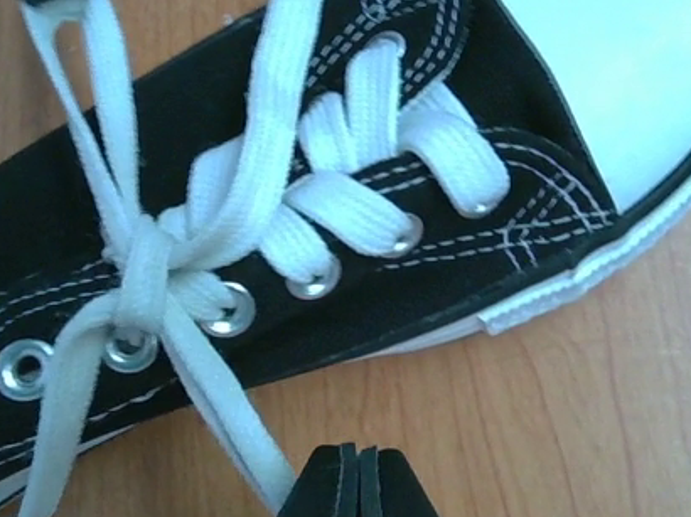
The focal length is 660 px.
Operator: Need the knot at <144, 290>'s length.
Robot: 1.9 centimeters.
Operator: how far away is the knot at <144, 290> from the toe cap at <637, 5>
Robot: 10.3 centimeters.
